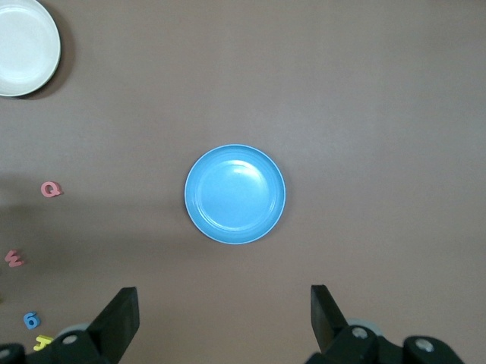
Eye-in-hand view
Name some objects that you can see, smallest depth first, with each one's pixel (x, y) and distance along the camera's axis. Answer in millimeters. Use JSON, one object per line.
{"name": "white plate", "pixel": [30, 45], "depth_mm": 577}
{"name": "blue plate", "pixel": [235, 194], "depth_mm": 591}
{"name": "blue number 6", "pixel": [31, 320], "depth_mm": 610}

